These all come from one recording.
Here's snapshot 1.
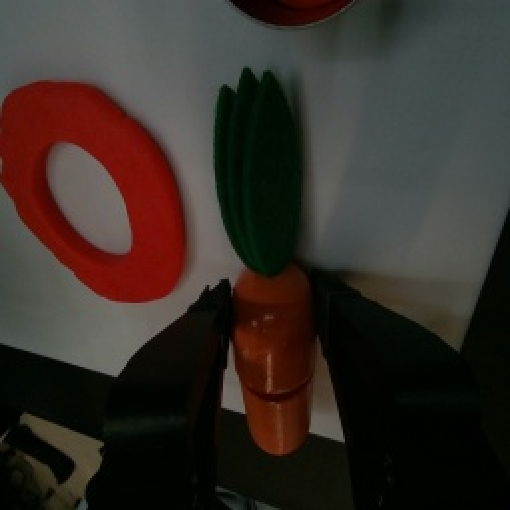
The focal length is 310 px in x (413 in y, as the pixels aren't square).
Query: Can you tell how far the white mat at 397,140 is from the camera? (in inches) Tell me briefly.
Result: It's 4.1 inches away.
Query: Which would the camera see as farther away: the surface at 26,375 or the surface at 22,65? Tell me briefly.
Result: The surface at 26,375 is farther.
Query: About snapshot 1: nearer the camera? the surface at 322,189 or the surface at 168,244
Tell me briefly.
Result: Going with the surface at 322,189.
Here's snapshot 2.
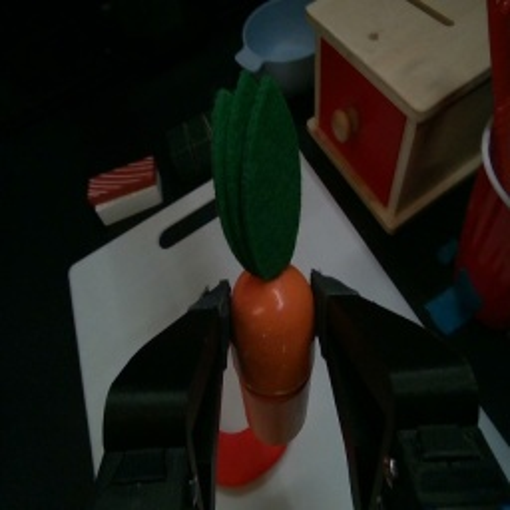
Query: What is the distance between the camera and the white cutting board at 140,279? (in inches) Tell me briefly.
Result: The depth is 12.9 inches.
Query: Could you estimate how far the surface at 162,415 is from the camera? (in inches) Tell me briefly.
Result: It's 2.8 inches away.
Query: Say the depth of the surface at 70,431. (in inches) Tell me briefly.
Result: I'd estimate 10.2 inches.
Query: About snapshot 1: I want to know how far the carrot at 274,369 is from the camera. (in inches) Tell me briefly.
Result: Looks like 4.9 inches.
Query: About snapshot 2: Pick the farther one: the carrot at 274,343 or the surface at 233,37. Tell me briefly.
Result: The surface at 233,37 is further away.
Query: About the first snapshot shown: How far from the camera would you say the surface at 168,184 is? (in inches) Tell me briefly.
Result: 5.4 inches from the camera.
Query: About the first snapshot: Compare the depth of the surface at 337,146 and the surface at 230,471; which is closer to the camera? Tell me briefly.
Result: The surface at 337,146.
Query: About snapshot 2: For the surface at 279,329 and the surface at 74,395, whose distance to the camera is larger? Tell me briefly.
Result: The surface at 74,395 is the farther one.
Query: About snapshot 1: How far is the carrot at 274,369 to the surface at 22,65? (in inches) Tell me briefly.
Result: ~6.0 inches
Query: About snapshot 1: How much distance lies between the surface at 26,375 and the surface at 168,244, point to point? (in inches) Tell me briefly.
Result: Roughly 9.7 inches.
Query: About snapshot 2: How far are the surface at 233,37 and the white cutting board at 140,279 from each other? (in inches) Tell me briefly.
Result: That's roughly 16.8 inches.
